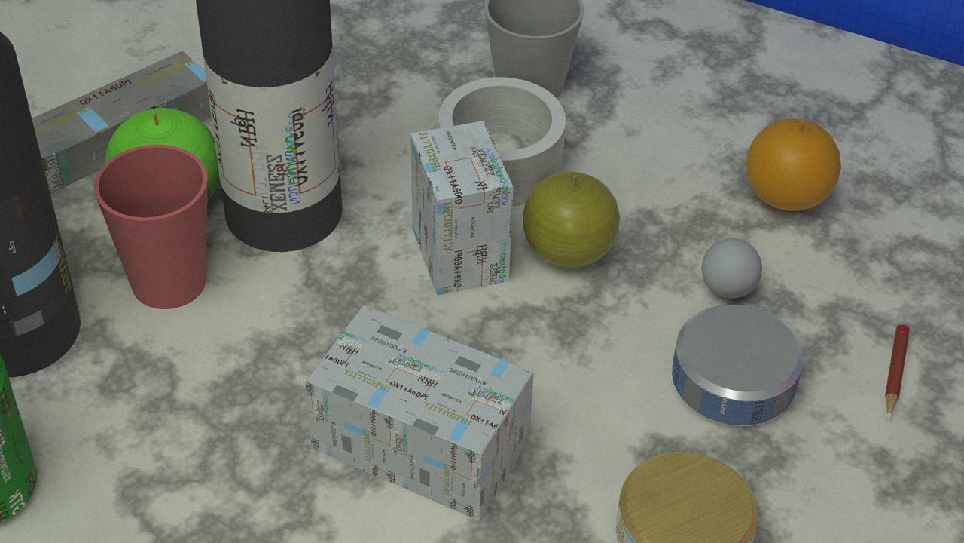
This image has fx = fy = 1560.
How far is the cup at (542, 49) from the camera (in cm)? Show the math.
Actual size ≈ 6.5 cm
Endpoints: (490, 49), (573, 49)
Size in the image = 573 - 490 = 83 px
Depth = focal length * actual size / size in the image = 1560 * 6.5 / 83 = 122.2 cm
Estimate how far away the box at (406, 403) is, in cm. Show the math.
Actual size ≈ 14.3 cm
Endpoints: (317, 365), (519, 452)
Size in the image = sqrt((519 - 317)^2 + (452 - 365)^2) = 220 px
Depth = focal length * actual size / size in the image = 1560 * 14.3 / 220 = 101.4 cm
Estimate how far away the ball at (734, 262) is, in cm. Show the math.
Actual size ≈ 4.2 cm
Endpoints: (718, 295), (745, 241)
Size in the image = sqrt((745 - 718)^2 + (295 - 241)^2) = 60 px
Depth = focal length * actual size / size in the image = 1560 * 4.2 / 60 = 109.2 cm
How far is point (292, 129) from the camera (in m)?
1.062
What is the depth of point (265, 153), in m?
1.073
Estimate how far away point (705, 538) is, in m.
0.935
